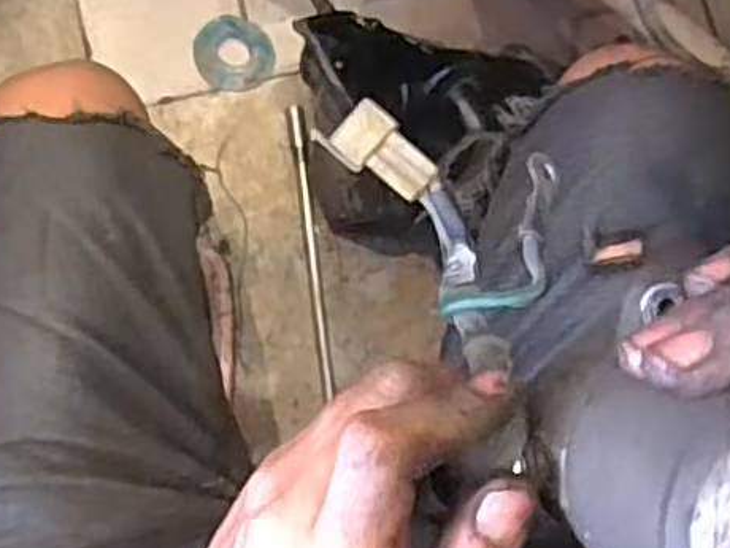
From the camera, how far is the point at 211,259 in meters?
0.786

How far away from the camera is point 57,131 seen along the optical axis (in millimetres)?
521

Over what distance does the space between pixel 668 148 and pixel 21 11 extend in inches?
23.03

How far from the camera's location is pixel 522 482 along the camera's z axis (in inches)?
9.61

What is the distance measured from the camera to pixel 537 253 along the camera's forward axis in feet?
0.859

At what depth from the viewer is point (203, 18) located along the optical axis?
0.836 meters

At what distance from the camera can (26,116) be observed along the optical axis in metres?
0.531

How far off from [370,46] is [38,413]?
1.367 feet

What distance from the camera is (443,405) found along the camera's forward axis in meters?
0.240

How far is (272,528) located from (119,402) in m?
0.270

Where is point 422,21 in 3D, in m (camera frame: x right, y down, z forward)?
(0.050, -0.232, 0.864)

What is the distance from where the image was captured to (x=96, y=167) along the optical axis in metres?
0.526

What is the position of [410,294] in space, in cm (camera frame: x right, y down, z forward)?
(3.5, 1.6, 82.5)

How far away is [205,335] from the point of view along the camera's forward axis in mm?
553

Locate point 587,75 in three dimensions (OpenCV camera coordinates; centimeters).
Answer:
(11.5, -10.6, 51.3)

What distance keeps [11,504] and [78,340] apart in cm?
8.9
